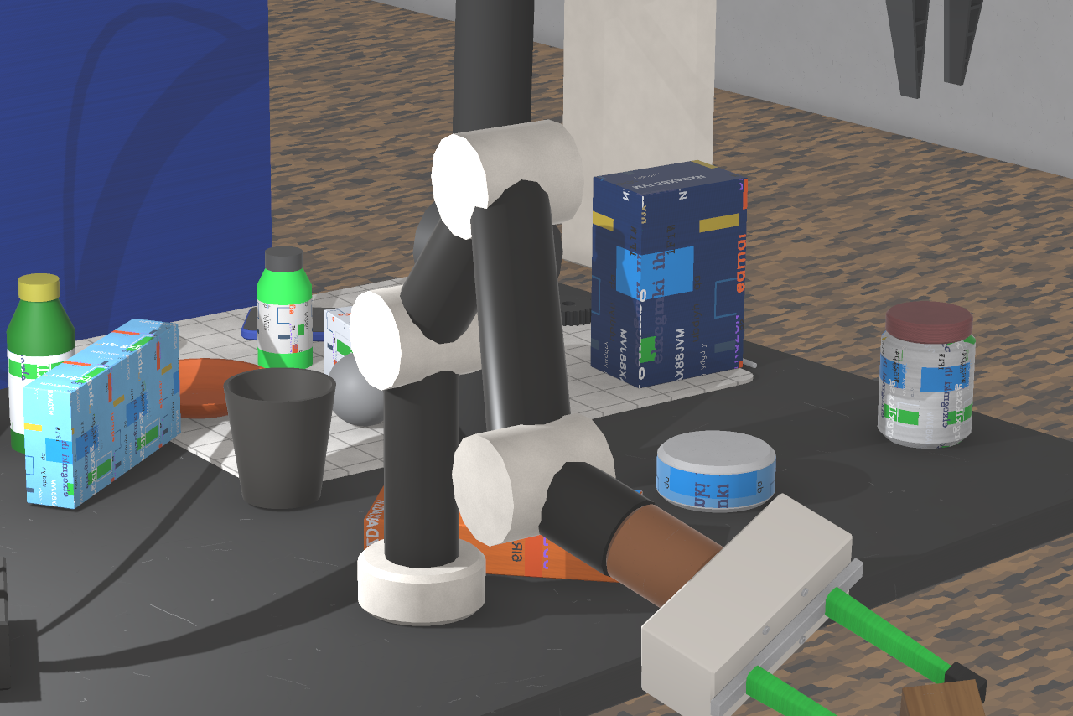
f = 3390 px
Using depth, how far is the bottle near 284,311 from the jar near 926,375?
0.52 m
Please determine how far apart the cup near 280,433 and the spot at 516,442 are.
0.51 m
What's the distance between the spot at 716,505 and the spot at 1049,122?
3.68 m
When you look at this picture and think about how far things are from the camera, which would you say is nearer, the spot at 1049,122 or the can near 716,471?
The can near 716,471
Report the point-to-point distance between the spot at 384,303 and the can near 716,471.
0.35 m
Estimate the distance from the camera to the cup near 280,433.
2.37 m
